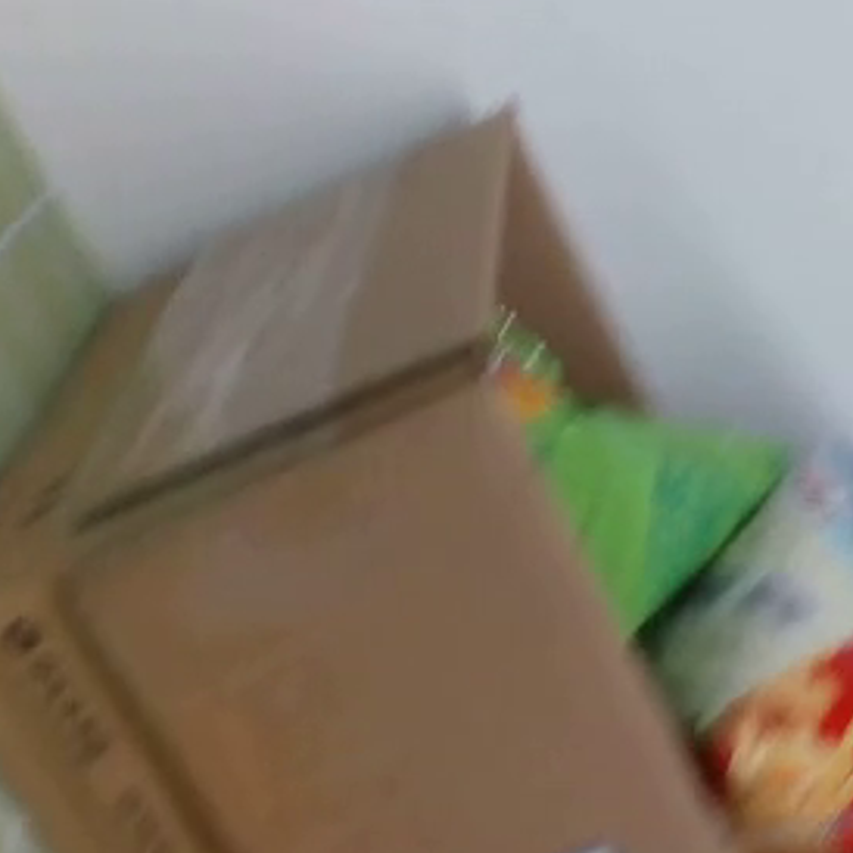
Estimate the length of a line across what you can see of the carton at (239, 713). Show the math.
Real size ≈ 14.6 cm
Edges: (8, 779), (604, 609)
Size in pixels = √((604 - 8)² + (779 - 609)²) = 620 px
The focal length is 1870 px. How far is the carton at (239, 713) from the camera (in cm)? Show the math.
Distance = focal length × real size / size in pixels = 1870 × 14.6 / 620 = 44.0 cm
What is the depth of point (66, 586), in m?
0.421
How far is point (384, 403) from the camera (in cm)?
41.2
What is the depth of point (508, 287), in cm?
60.1
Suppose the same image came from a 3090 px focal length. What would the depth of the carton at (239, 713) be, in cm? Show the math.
Distance = focal length × real size / size in pixels = 3090 × 14.6 / 620 = 72.8 cm
